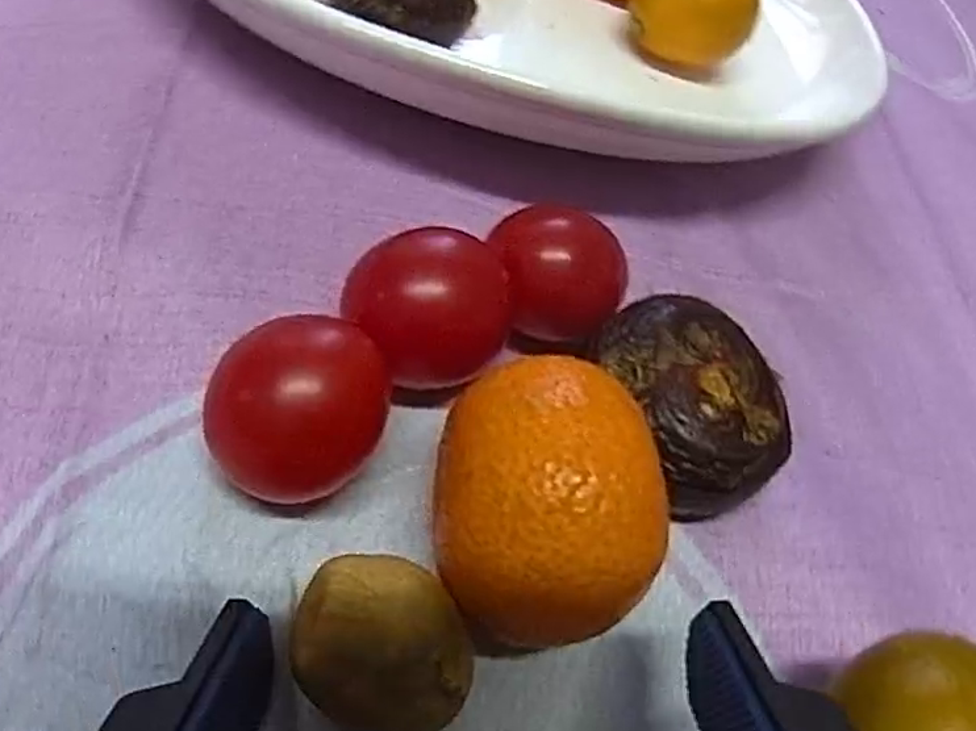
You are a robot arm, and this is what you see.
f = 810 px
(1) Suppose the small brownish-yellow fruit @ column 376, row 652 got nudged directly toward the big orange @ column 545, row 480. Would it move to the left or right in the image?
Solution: right
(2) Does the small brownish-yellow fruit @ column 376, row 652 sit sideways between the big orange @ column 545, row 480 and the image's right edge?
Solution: no
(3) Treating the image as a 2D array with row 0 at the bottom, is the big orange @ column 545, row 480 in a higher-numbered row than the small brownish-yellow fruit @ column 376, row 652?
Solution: yes
